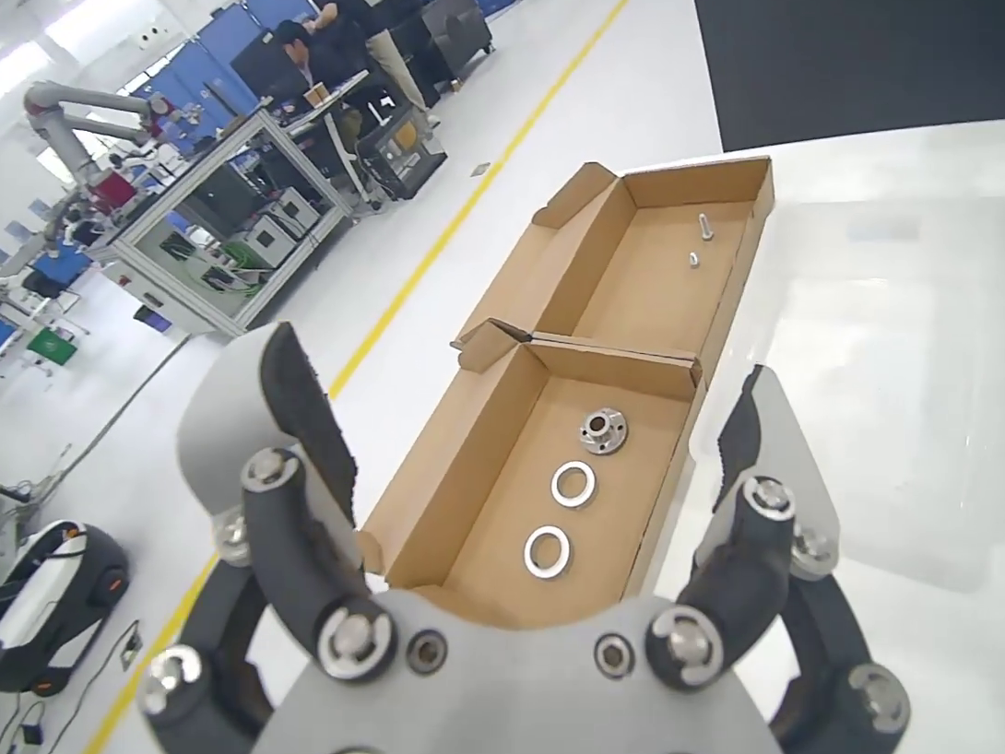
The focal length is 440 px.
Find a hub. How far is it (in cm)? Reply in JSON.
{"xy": [601, 430], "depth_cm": 48.3}
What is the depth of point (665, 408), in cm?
48.3
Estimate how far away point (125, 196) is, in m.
2.438
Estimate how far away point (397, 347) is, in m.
2.076
